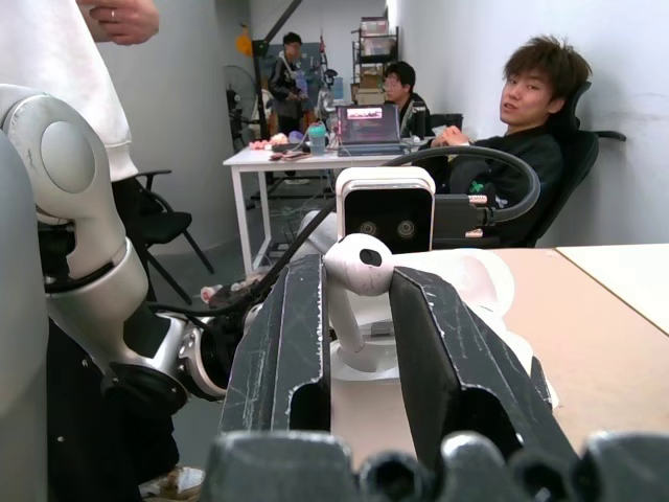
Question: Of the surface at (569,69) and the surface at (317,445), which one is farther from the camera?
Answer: The surface at (569,69) is the farther one.

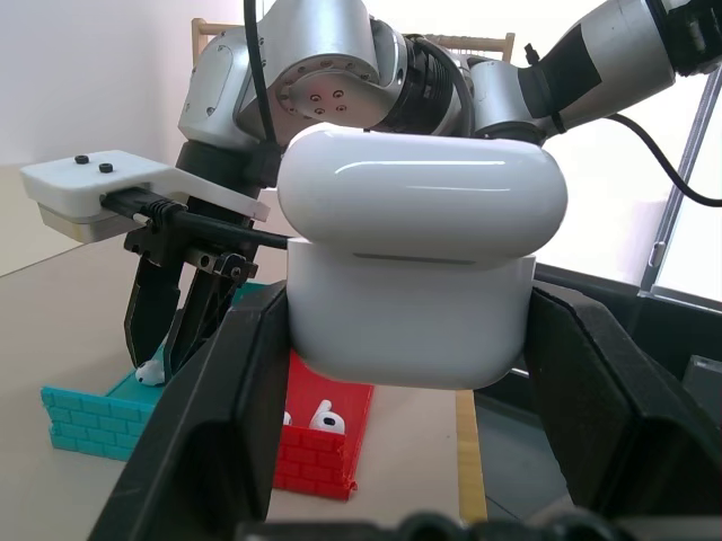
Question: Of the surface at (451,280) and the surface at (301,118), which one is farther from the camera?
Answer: The surface at (301,118) is the farther one.

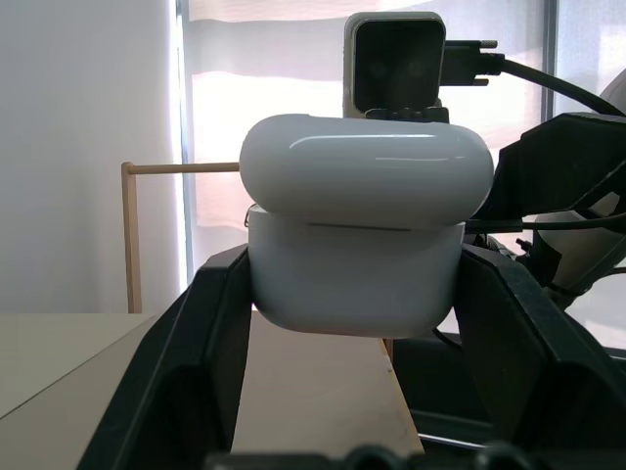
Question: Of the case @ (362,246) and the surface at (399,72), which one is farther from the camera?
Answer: The surface at (399,72) is the farther one.

